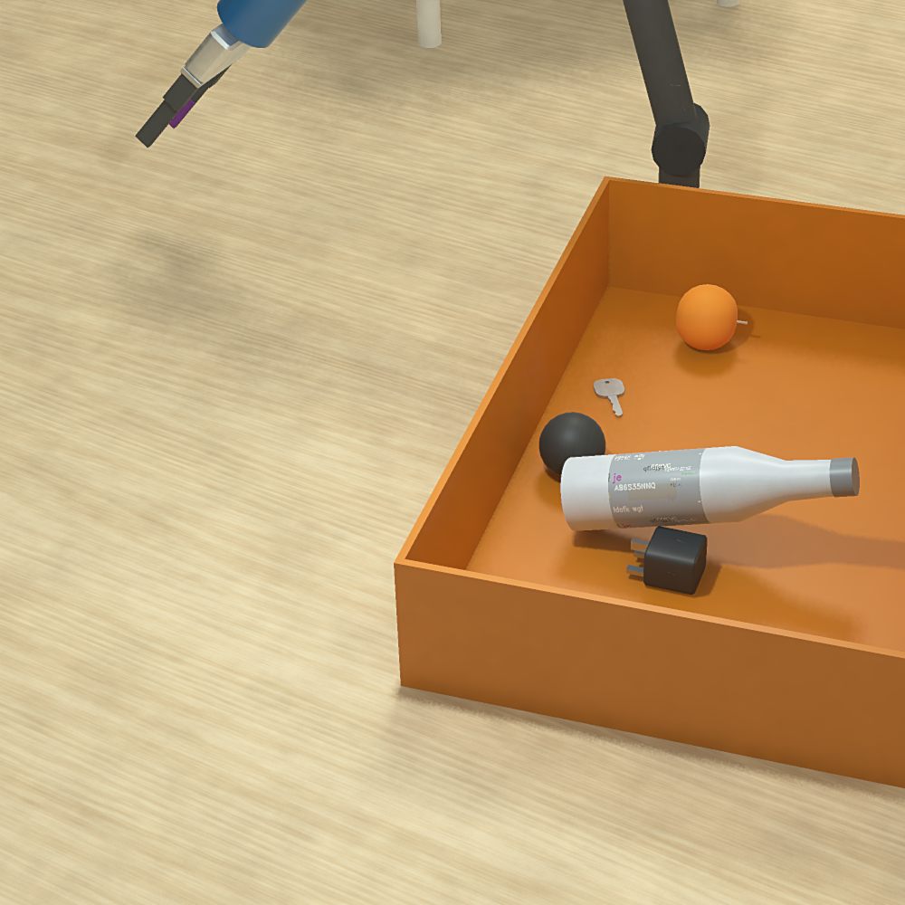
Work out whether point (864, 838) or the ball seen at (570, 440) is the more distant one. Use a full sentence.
Comparing point (864, 838) with the ball seen at (570, 440), the object at greater depth is the ball seen at (570, 440).
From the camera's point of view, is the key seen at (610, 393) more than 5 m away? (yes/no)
no
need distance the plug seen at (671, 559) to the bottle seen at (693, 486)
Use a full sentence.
The plug seen at (671, 559) and the bottle seen at (693, 486) are 0.06 m apart.
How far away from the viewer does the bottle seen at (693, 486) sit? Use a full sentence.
Seen from the camera, the bottle seen at (693, 486) lies at a depth of 1.61 m.
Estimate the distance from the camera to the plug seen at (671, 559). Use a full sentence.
In camera coordinates, the plug seen at (671, 559) has a depth of 1.61 m.
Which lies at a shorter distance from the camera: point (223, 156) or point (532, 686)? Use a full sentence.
Of point (223, 156) and point (532, 686), the camera is closer to point (532, 686).
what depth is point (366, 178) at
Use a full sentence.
The estimated depth of point (366, 178) from the camera is 2.20 m.
